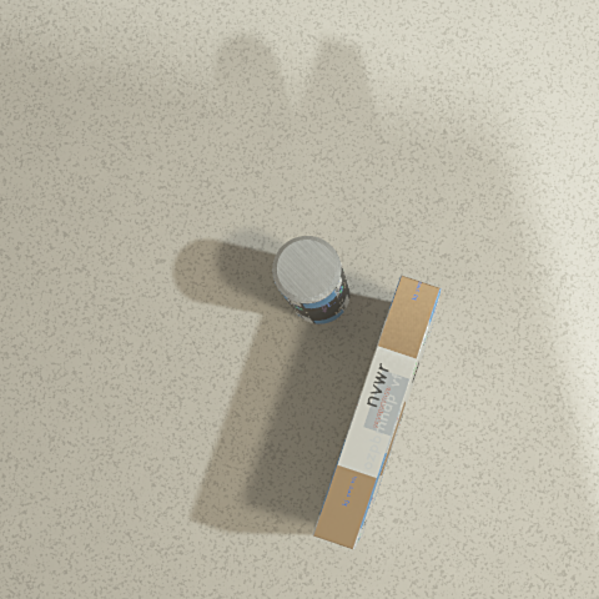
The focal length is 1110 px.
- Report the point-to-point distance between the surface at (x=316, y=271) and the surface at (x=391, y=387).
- 108 millimetres
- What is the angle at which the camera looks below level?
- 80 deg
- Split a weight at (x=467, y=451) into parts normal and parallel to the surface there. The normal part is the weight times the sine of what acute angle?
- 90 deg
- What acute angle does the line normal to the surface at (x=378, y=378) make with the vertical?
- 0 deg
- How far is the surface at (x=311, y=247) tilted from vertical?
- 89 deg
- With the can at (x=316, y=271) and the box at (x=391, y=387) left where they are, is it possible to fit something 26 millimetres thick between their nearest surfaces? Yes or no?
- Yes
